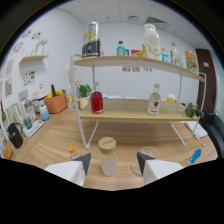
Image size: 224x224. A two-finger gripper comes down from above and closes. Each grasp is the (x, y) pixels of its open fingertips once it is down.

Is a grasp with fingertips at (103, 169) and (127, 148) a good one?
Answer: No

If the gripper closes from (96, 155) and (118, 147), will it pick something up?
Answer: Yes

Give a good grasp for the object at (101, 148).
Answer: [[95, 153], [120, 151]]

